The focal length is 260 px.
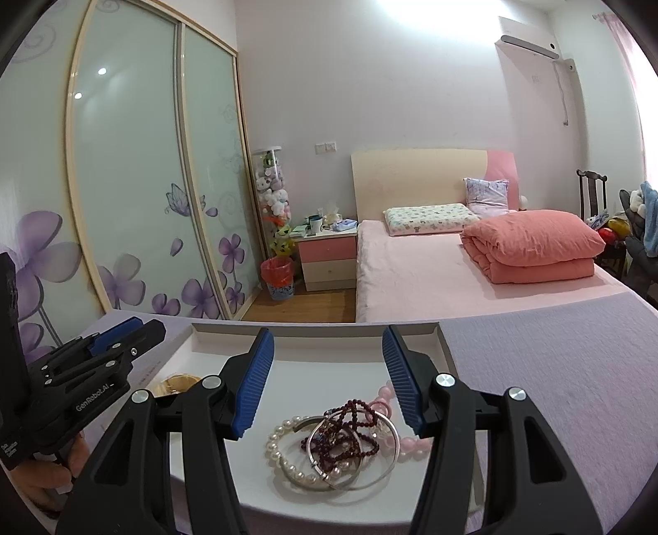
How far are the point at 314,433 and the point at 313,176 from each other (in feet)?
6.817

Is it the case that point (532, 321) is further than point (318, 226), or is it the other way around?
point (318, 226)

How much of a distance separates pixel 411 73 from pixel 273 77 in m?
1.180

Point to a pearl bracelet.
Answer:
[284, 454]

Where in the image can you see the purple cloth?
[556, 371]

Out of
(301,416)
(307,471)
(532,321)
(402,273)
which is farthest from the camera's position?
(402,273)

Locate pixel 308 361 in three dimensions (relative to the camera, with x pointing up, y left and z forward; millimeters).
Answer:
(-107, 23, 278)

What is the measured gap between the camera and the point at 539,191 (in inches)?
68.70

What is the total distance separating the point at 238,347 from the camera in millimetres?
305

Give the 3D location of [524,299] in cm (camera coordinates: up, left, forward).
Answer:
(-12.4, -76.6, 78.4)

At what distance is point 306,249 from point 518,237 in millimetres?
1431

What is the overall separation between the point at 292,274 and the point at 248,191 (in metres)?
0.821

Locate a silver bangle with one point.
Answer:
(370, 466)

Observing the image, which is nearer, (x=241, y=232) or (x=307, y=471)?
(x=307, y=471)

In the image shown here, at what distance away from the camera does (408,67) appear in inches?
61.86

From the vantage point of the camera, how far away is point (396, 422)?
18.3cm

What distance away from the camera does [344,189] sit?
205.4 cm

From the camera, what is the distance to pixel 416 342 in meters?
0.265

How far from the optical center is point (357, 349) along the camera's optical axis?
27.8 centimetres

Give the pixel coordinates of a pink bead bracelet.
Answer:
(407, 444)

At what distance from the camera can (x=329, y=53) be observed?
5.273ft

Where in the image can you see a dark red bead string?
(350, 429)
